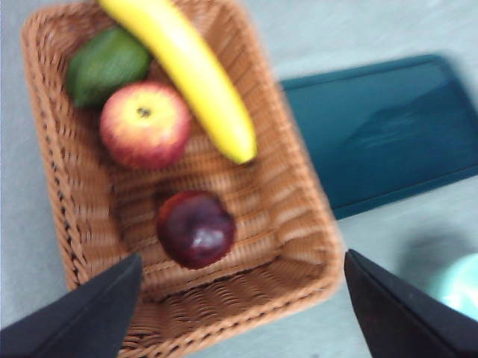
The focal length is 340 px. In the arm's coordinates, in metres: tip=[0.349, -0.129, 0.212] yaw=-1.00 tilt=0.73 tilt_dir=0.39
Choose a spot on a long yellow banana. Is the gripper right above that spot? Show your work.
Long yellow banana: at (183, 71)
Spot straight below the gripper: (213, 287)
Gap right in the image ~ -0.035 m
Gap up in the image ~ 0.171 m
Image right, in the arm's axes = (cos(yaw), sin(yaw)) = (cos(-1.00), sin(-1.00)) = (0.540, -0.841)
Image up, in the arm's axes = (-sin(yaw), cos(yaw)) = (0.841, 0.540)
Move = gap right * image right + gap up * image up = -0.035 * (0.540, -0.841) + 0.171 * (0.841, 0.540) = (0.125, 0.122) m
Goal = tip + move = (0.349, -0.129) + (0.125, 0.122) = (0.474, -0.007) m
Length of the move = sqrt(0.125**2 + 0.122**2) = 0.175 m
Lined up (within 0.02 m)? 0.175 >= 0.02, so no
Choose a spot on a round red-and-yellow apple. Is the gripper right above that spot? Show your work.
Round red-and-yellow apple: at (144, 123)
Spot straight below the gripper: (213, 287)
Gap right in the image ~ -0.059 m
Gap up in the image ~ 0.112 m
Image right, in the arm's axes = (cos(yaw), sin(yaw)) = (cos(-1.00), sin(-1.00)) = (0.540, -0.841)
Image up, in the arm's axes = (-sin(yaw), cos(yaw)) = (0.841, 0.540)
Move = gap right * image right + gap up * image up = -0.059 * (0.540, -0.841) + 0.112 * (0.841, 0.540) = (0.062, 0.110) m
Goal = tip + move = (0.349, -0.129) + (0.062, 0.110) = (0.411, -0.019) m
Length of the move = sqrt(0.062**2 + 0.110**2) = 0.126 m
Lined up (within 0.02 m)? 0.126 >= 0.02, so no
